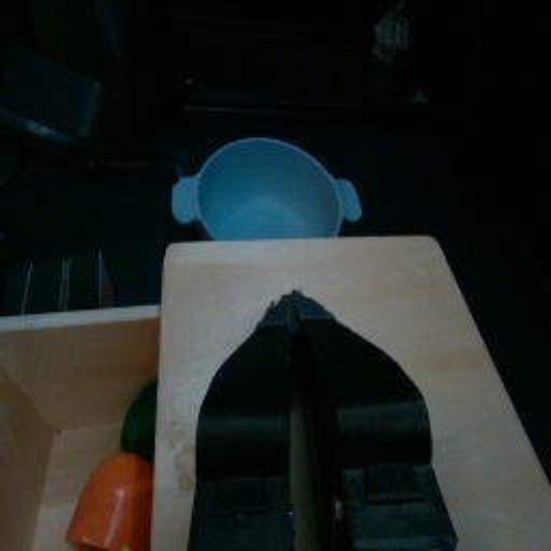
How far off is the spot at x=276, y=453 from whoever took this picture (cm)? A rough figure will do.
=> Close to 7 cm.
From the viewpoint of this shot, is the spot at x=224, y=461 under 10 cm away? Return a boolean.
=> true
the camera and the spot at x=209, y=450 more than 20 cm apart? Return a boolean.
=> false
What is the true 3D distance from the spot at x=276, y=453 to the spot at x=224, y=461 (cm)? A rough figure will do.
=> Straight line: 1 cm.
